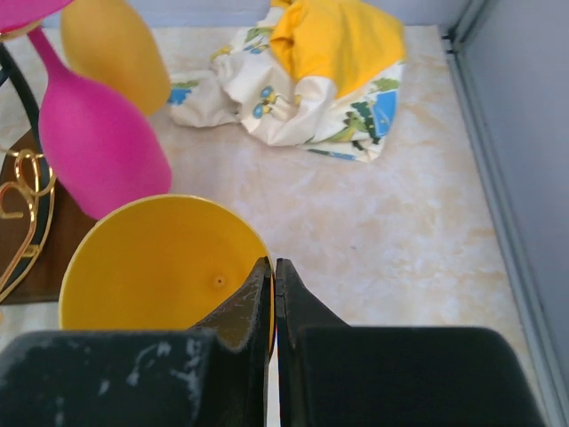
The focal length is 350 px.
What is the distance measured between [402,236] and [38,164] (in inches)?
16.12

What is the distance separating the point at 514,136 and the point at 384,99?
0.189m

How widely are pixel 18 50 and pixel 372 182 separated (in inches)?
20.32

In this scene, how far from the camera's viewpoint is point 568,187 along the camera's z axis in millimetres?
375

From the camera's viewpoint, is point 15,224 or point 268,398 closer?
point 268,398

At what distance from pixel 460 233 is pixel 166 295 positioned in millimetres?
353

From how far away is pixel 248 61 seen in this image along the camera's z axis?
0.401 metres

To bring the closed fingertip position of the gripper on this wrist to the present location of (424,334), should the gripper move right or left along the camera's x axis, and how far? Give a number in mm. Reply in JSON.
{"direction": "right", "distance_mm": 17}

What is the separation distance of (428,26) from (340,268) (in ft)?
1.381

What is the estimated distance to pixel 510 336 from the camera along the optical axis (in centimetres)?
36.4

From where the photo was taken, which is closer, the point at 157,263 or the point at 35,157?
the point at 157,263

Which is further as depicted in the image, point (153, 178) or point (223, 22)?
point (223, 22)

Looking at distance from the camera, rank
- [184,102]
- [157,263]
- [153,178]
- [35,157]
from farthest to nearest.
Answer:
[184,102], [35,157], [153,178], [157,263]

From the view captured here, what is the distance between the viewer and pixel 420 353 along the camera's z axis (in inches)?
1.28

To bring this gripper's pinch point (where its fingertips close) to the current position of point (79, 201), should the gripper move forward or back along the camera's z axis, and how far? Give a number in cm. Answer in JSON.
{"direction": "forward", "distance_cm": 11.5}

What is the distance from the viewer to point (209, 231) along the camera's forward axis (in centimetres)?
15.5

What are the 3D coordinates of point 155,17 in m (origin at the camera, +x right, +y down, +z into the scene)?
(-0.189, -0.291, 0.505)

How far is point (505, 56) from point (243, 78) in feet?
1.178

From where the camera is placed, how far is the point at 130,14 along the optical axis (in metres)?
0.293

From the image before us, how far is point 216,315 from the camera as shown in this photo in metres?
0.085

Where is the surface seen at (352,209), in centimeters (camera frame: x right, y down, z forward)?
(8.0, -0.8, 41.0)

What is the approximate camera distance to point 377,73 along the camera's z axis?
1.378 ft

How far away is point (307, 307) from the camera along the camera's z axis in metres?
0.090

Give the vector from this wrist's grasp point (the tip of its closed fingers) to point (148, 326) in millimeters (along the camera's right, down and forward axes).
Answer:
(-61, 32, 17)

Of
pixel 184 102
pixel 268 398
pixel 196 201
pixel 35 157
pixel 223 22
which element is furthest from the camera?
pixel 223 22

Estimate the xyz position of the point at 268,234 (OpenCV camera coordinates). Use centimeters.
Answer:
(-1.7, 2.0, 39.5)

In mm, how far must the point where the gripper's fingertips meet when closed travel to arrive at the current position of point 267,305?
57
